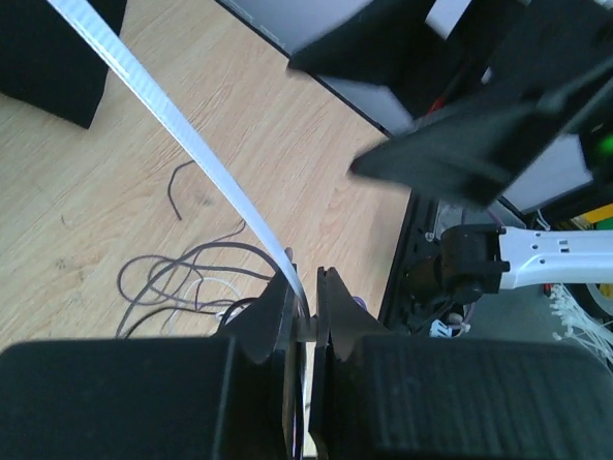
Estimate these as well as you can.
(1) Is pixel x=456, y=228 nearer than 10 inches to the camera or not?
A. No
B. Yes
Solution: A. No
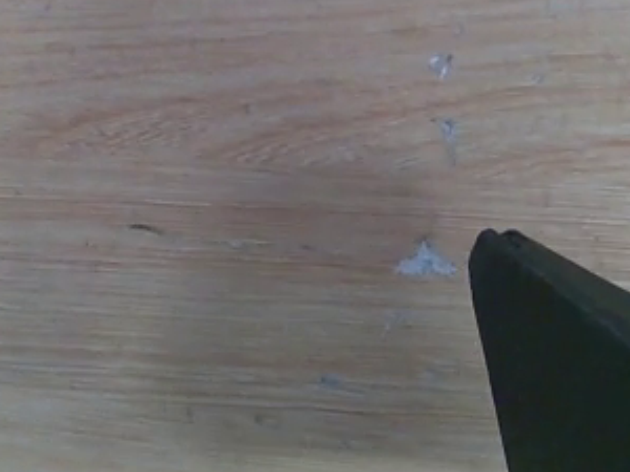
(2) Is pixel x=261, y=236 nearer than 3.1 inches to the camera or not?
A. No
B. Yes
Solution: A. No
